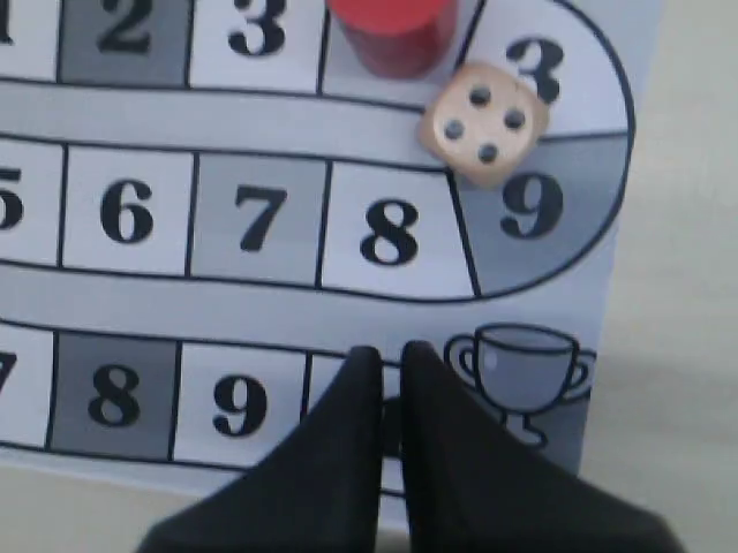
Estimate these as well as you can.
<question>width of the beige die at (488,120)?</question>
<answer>0.028 m</answer>
